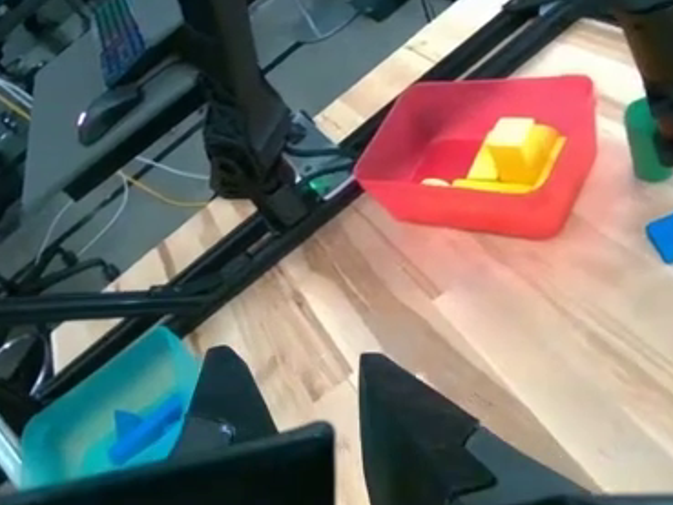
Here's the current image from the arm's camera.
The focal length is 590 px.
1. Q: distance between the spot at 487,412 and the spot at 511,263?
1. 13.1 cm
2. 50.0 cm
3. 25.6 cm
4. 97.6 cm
1
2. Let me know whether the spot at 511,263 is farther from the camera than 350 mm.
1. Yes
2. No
1
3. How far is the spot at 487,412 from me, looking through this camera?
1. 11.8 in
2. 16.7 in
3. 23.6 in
2
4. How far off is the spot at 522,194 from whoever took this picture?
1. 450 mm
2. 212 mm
1
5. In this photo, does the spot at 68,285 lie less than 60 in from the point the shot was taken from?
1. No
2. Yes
1
